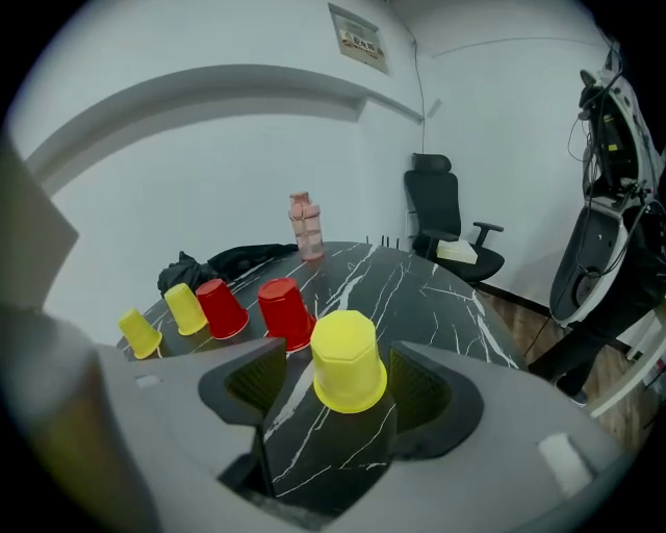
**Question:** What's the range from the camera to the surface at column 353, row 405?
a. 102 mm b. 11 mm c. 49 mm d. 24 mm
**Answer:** a. 102 mm

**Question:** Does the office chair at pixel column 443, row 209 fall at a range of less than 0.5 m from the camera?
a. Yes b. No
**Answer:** b. No

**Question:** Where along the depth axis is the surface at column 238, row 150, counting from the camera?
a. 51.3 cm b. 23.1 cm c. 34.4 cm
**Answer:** a. 51.3 cm

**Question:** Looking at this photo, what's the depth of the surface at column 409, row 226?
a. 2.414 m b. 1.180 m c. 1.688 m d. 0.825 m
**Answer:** b. 1.180 m

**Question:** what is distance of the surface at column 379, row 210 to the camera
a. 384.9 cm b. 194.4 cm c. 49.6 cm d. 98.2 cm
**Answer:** d. 98.2 cm

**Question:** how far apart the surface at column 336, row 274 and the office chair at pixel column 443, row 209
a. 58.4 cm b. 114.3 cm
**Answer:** b. 114.3 cm

